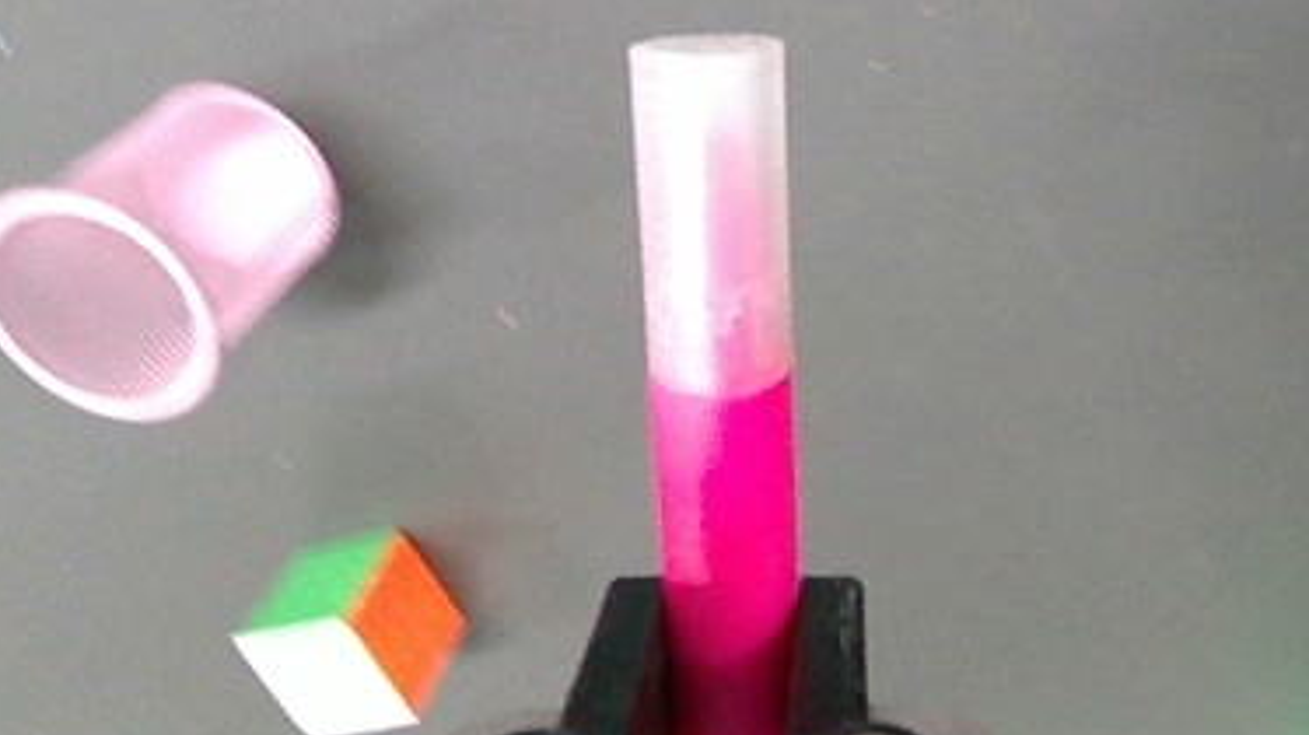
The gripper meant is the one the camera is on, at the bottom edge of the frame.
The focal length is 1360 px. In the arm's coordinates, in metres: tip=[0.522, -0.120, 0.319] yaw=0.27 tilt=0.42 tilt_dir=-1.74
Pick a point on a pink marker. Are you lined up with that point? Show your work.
Pink marker: pixel (708, 92)
Spot straight below the gripper: (737, 716)
Gap right in the picture: about 0.000 m
Gap up in the picture: about 0.078 m
Picture right, in the arm's axes = (cos(yaw), sin(yaw)) = (cos(0.27), sin(0.27)) = (0.964, 0.267)
Picture up, in the arm's axes = (-sin(yaw), cos(yaw)) = (-0.267, 0.964)
Move = gap right * picture right + gap up * picture up = 0.000 * (0.964, 0.267) + 0.078 * (-0.267, 0.964) = (-0.021, 0.075) m
New position = tip + move = (0.522, -0.120) + (-0.021, 0.075) = (0.501, -0.045) m
Distance to move = sqrt((-0.021)^2 + 0.075^2) = 0.078 m
Lined up (within 0.02 m)? 0.078 >= 0.02, so no
